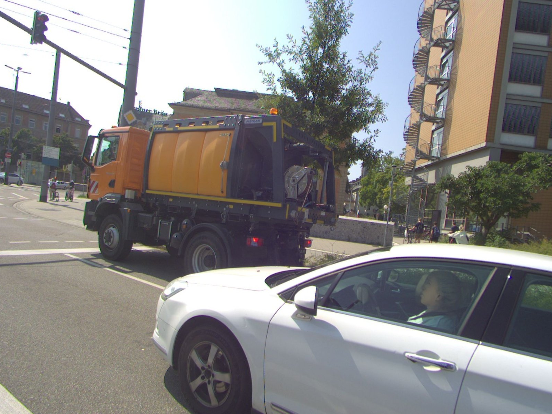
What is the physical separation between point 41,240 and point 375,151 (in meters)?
9.29

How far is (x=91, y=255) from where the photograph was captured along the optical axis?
804 centimetres

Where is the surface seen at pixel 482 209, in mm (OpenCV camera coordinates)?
(14310, 164, 23535)

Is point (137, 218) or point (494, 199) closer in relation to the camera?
point (137, 218)

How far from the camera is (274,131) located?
18.3 ft

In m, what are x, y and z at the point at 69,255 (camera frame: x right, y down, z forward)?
(-4.66, 1.06, 7.70)

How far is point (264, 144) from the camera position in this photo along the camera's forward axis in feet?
20.7

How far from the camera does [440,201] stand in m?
32.1

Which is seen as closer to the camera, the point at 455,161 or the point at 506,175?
the point at 506,175

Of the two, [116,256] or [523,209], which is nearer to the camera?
[116,256]

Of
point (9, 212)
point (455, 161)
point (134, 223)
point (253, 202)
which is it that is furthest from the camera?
point (455, 161)

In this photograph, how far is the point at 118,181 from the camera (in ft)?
25.4

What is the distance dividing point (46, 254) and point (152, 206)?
2410mm

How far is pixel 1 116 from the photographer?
75.5m

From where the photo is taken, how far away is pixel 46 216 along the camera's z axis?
15947 millimetres

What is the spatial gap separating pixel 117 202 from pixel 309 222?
440 cm

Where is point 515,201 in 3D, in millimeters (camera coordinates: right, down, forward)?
(14416, -325, 20399)

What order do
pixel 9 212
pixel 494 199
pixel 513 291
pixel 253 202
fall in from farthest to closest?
1. pixel 494 199
2. pixel 9 212
3. pixel 253 202
4. pixel 513 291

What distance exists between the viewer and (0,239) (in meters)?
8.59

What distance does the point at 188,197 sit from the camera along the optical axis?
21.2ft

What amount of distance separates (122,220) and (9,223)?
23.7ft

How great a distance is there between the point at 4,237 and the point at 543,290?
11.2m

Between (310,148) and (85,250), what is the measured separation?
615cm
